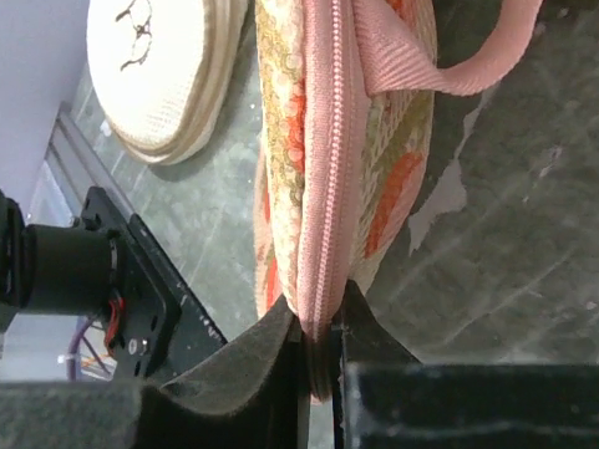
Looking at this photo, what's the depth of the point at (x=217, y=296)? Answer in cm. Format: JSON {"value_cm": 31.4}
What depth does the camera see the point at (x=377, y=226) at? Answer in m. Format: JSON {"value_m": 0.149}
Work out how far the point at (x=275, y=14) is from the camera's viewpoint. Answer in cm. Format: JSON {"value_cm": 11.2}
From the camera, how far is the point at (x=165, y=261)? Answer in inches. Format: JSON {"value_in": 14.6}
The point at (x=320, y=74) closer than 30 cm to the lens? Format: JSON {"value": true}
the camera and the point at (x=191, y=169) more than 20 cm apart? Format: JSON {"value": true}
